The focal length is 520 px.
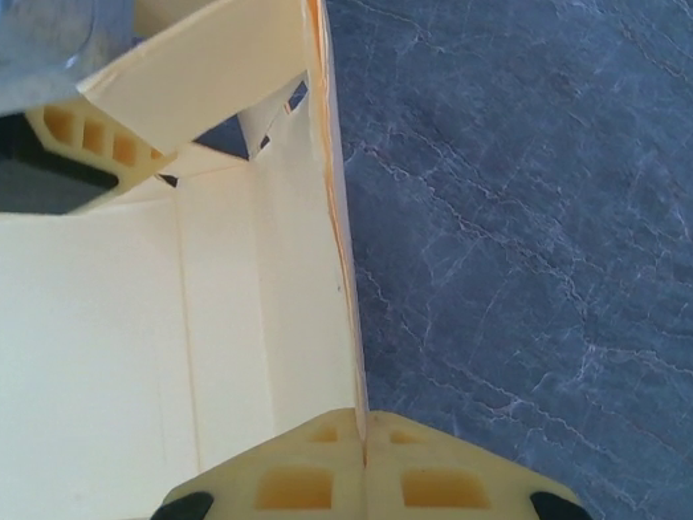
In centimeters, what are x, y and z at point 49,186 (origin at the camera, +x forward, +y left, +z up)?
(14.6, 8.2, 2.1)

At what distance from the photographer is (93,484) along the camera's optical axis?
22.3 centimetres

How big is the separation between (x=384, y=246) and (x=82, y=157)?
5.27 inches

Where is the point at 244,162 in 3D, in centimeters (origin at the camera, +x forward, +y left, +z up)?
(21.8, 4.3, 4.1)

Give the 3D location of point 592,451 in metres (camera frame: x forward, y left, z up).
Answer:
(0.244, -0.117, -0.091)

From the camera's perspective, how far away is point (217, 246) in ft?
0.721

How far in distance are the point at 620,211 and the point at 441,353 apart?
0.111m

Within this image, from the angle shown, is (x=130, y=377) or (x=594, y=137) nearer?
(x=130, y=377)

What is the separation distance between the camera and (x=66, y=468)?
22.3 cm

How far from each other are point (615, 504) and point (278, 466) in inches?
9.31

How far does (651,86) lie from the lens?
243mm

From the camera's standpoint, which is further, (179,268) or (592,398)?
(592,398)

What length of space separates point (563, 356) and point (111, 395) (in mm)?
203

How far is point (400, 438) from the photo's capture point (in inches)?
3.20

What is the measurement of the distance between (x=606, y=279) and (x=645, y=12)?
134mm

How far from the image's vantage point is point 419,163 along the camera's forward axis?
242 millimetres

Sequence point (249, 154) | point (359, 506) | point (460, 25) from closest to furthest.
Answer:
point (359, 506), point (249, 154), point (460, 25)

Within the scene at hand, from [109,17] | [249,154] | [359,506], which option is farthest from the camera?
[249,154]

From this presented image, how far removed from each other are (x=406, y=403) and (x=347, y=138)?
126 mm

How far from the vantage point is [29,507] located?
22.2cm

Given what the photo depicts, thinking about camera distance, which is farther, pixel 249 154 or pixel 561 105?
pixel 561 105

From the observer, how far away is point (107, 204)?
0.221 m

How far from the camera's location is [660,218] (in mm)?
244
